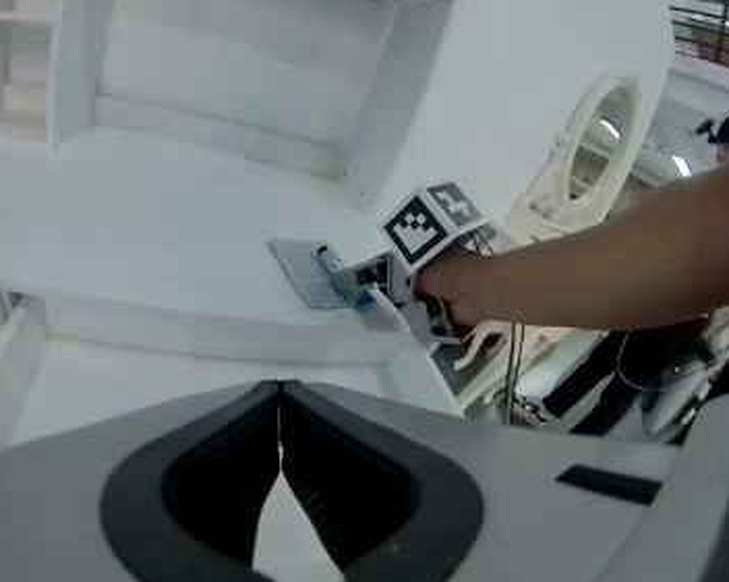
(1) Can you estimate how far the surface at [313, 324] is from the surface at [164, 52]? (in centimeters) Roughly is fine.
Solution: They're about 71 centimeters apart.
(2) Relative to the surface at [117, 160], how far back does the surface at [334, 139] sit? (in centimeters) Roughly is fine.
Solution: I'd say 38 centimeters.
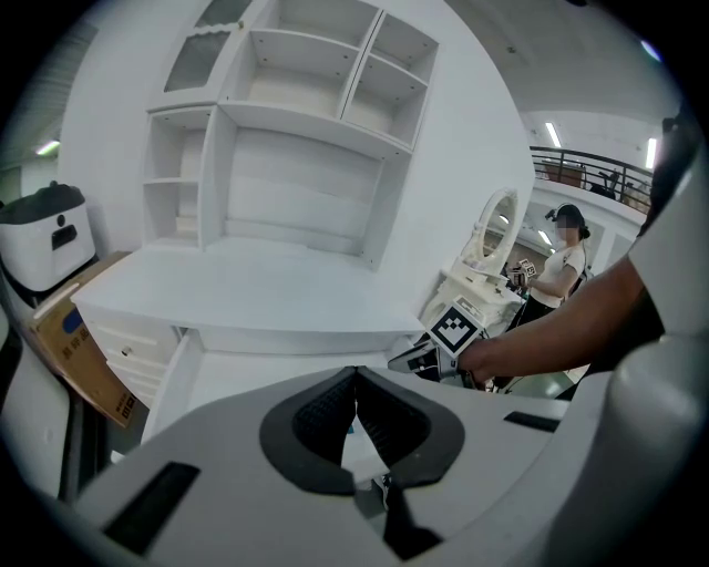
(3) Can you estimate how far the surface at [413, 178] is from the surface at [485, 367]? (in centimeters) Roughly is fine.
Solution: They're about 94 centimeters apart.
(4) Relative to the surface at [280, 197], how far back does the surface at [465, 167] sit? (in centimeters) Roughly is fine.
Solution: I'd say 16 centimeters.
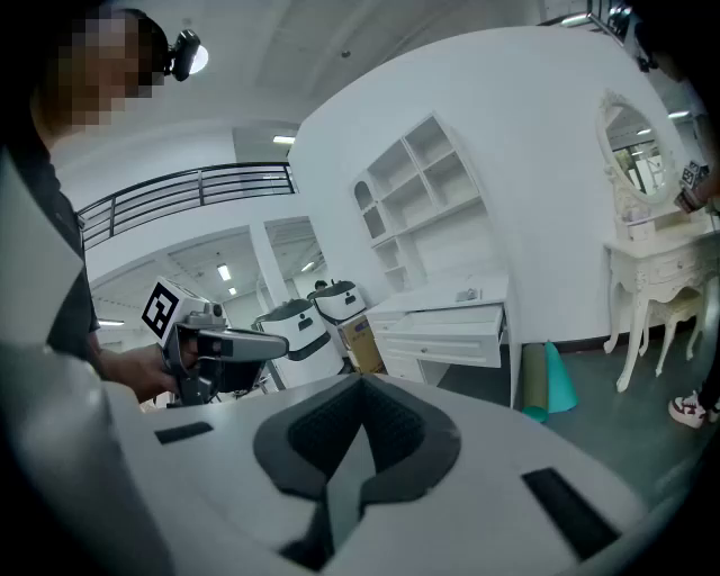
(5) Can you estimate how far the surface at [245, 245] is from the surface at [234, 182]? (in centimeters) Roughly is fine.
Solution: They're about 126 centimeters apart.
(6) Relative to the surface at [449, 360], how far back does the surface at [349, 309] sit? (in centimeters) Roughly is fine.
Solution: I'd say 133 centimeters.
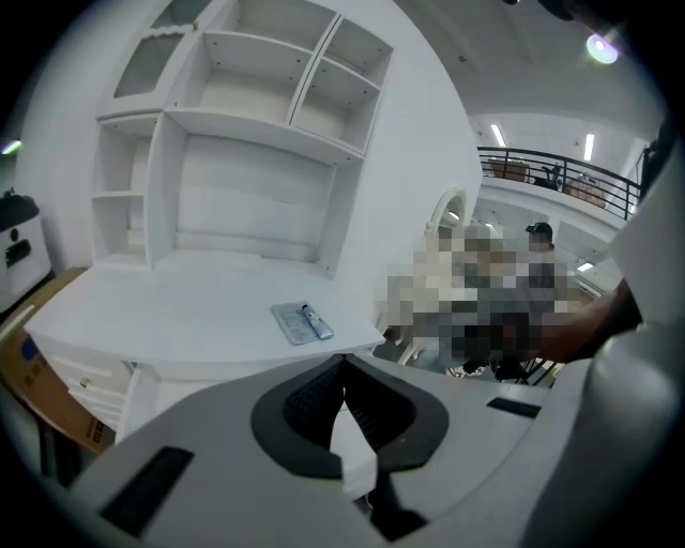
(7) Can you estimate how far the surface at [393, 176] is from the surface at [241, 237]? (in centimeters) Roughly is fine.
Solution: They're about 92 centimeters apart.
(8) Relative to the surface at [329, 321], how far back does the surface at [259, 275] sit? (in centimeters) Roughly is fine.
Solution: I'd say 12 centimeters.
